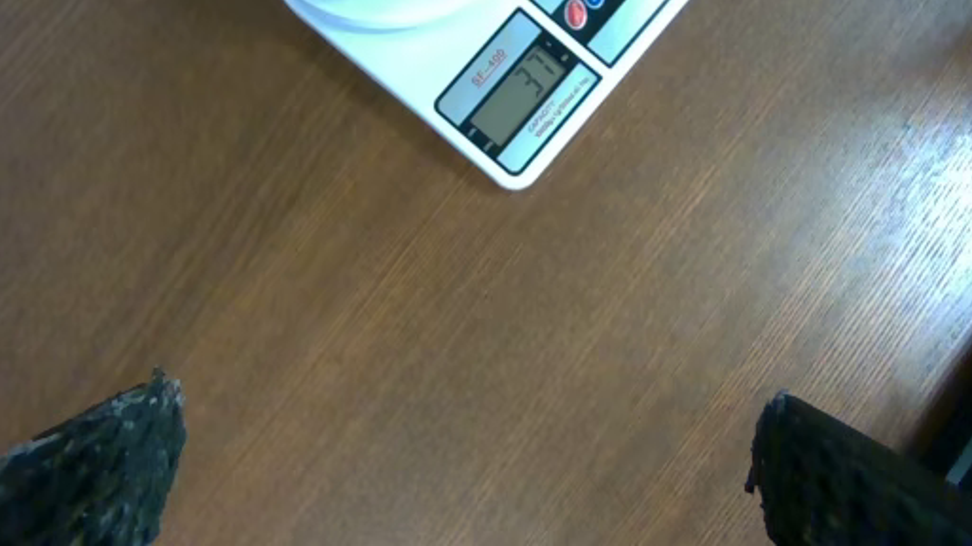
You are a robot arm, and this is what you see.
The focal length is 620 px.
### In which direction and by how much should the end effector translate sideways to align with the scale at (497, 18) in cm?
Right 0.9 centimetres

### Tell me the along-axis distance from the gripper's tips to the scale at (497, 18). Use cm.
About 25.0 centimetres

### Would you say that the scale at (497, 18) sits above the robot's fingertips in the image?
Yes

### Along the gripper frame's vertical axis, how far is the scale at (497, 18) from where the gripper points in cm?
Up 2.1 centimetres

